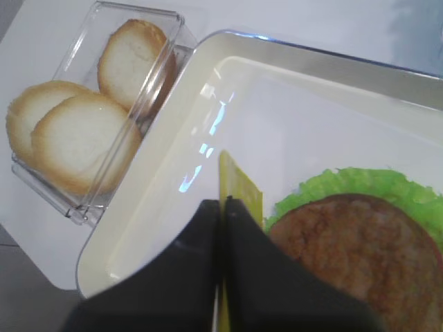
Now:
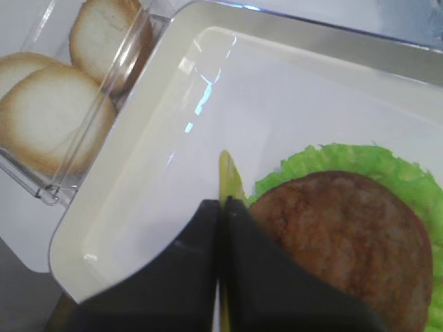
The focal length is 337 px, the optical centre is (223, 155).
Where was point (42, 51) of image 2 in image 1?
[72, 79]
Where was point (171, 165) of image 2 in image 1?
[193, 186]
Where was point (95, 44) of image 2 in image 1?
[122, 73]
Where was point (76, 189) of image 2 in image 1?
[103, 209]
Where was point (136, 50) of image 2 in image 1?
[161, 78]
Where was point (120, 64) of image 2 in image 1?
[147, 92]
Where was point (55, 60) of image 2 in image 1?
[85, 88]
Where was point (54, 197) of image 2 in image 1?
[83, 217]
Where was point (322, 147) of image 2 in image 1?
[339, 171]
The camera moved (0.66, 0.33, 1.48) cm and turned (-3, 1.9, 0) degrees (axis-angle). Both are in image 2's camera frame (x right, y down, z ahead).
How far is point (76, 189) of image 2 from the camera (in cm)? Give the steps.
Same point in image 1: (103, 209)
Lens distortion: small
Corrected for the turn = (103, 209) rotated by (3, -1.9, 0) degrees = (91, 192)
Shift in x = 91 - 76 = 15 px
Pixels from centre = 91 - 223 = -132 px
Depth = (focal length * move right - pixels from centre * move ahead) / shift = (337 * 0.66 - (-132) * 1.48) / 15 = (222.42 - (-195.36)) / 15 = 417.78 / 15 = 27.9 cm
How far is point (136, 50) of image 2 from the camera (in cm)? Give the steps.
Same point in image 1: (161, 78)
Lens distortion: small
Corrected for the turn = (161, 78) rotated by (3, -1.9, 0) degrees = (148, 59)
Shift in x = 148 - 136 = 12 px
Pixels from centre = 148 - 223 = -75 px
Depth = (focal length * move right - pixels from centre * move ahead) / shift = (337 * 0.66 - (-75) * 1.48) / 12 = (222.42 - (-111)) / 12 = 333.42 / 12 = 27.8 cm
